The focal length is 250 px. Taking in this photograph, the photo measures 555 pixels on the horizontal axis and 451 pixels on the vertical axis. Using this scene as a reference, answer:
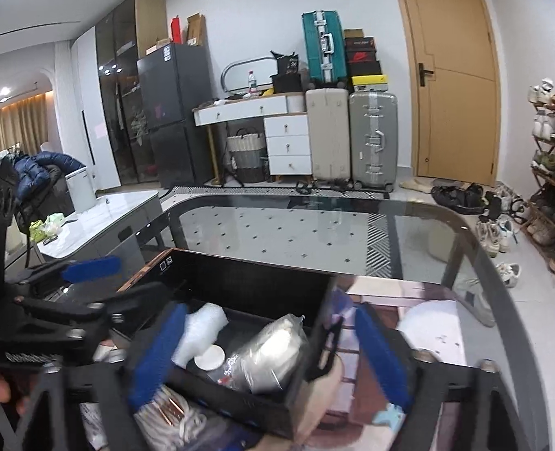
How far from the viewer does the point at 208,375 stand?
0.615 feet

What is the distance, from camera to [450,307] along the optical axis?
0.226 m

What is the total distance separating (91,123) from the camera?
234.5 cm

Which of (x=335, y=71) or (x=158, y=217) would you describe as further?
(x=335, y=71)

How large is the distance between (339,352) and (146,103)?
2.593 meters

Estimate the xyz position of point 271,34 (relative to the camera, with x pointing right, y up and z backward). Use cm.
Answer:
(-4.2, 173.8, -178.2)

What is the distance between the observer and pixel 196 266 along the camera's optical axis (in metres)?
0.249

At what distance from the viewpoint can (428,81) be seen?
160.1 cm

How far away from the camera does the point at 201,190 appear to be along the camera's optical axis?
219.3cm

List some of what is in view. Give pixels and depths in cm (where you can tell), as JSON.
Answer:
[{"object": "printed mat", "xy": [413, 312], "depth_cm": 23.3}, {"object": "black open box", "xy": [254, 279], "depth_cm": 22.6}, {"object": "small white disc", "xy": [208, 356], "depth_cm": 20.6}, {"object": "glass table", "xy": [298, 227]}]

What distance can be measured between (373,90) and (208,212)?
1566 mm

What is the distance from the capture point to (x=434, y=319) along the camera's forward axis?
0.217 meters

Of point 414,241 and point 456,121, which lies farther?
point 456,121

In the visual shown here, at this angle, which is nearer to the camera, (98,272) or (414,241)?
(98,272)

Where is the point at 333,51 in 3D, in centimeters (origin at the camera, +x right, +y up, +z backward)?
(39.9, 123.7, -143.0)

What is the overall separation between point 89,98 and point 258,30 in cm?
220.3

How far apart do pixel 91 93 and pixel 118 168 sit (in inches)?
43.67

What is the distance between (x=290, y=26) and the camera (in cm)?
169.7
